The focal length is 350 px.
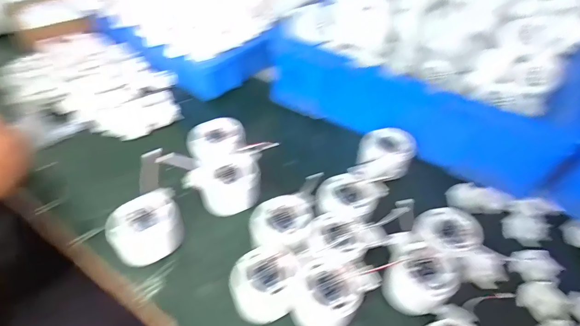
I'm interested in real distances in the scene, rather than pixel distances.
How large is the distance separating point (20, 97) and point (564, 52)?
33.58 inches

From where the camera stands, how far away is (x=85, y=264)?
0.383 meters

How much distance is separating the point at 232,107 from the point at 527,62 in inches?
19.08

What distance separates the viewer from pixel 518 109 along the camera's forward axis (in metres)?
0.507

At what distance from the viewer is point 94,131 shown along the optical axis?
53.0 centimetres

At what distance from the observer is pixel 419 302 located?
0.356m

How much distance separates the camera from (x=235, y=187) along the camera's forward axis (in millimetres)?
433

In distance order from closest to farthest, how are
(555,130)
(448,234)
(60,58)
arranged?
(448,234)
(555,130)
(60,58)

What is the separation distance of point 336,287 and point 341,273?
14 mm

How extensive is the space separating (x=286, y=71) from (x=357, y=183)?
0.229 metres

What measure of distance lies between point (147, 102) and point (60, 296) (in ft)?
0.989

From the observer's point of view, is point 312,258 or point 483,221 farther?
point 483,221

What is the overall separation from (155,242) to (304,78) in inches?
12.62

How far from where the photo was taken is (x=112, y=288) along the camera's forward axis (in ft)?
1.211

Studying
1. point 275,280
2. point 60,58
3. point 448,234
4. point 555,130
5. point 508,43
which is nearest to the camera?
point 275,280

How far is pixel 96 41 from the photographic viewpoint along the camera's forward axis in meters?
0.666

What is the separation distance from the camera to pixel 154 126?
1.770ft

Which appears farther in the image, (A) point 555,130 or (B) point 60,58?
(B) point 60,58

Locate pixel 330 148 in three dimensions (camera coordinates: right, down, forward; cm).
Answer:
(6.7, -2.4, 57.3)

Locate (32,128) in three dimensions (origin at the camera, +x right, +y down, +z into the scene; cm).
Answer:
(-38.4, -5.1, 52.3)

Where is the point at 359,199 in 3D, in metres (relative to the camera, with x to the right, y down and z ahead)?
(0.081, 0.043, 0.408)

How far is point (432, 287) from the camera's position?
338 mm

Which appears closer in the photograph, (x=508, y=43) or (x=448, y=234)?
(x=448, y=234)
